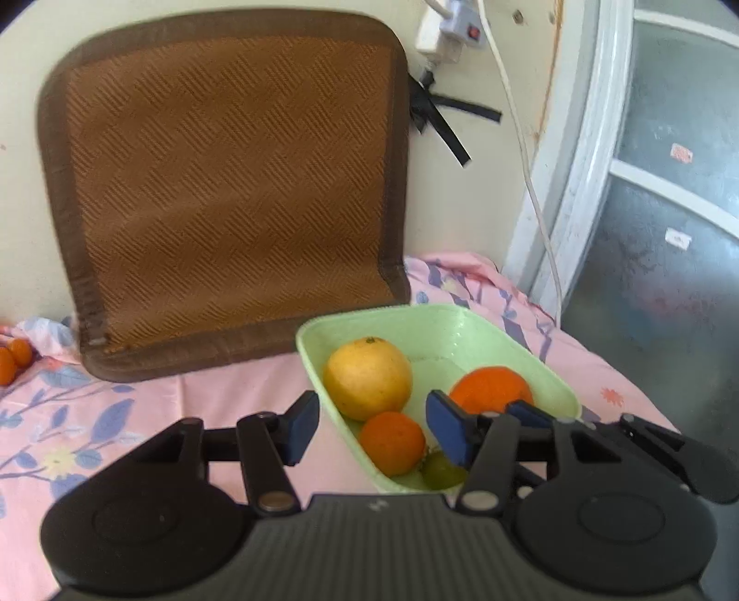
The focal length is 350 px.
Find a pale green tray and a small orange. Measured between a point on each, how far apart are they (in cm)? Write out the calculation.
Pale green tray: at (462, 319), depth ≈ 31.8 cm
Small orange: at (393, 442), depth ≈ 18.9 cm
Offset in the image plane ≈ 9.9 cm
Depth offset = 31.8 - 18.9 = 12.9 cm
Straight-line distance = √(offset in the image plane² + depth offset²) = √(9.9² + 12.9²) = 16.3 cm
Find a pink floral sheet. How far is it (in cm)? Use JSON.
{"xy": [139, 416], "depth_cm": 20.6}
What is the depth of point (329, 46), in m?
0.249
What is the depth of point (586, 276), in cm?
46.3
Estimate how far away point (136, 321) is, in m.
0.286
